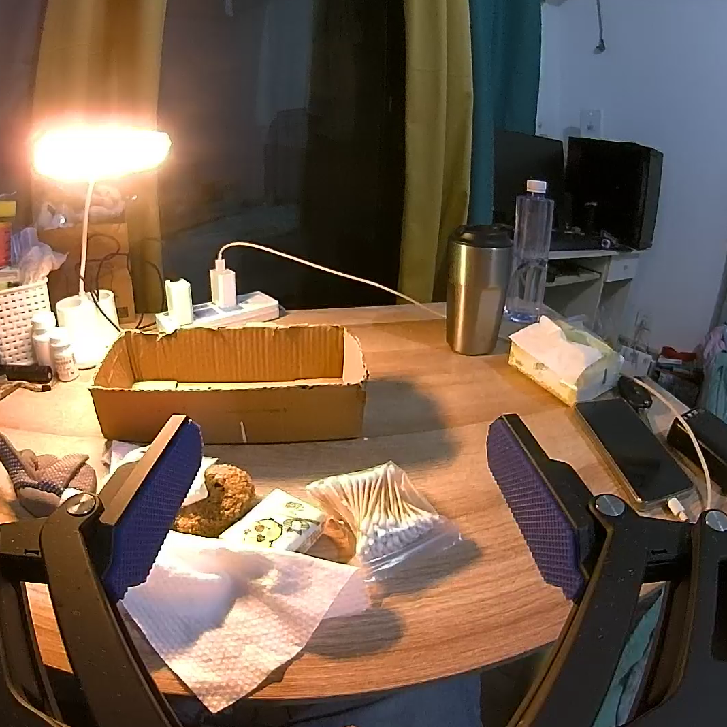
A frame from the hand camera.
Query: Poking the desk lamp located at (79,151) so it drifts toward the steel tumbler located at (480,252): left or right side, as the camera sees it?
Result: Left
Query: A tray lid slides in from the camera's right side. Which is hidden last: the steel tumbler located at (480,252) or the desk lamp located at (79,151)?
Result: The desk lamp
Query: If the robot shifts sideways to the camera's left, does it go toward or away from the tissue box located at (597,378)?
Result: Away from
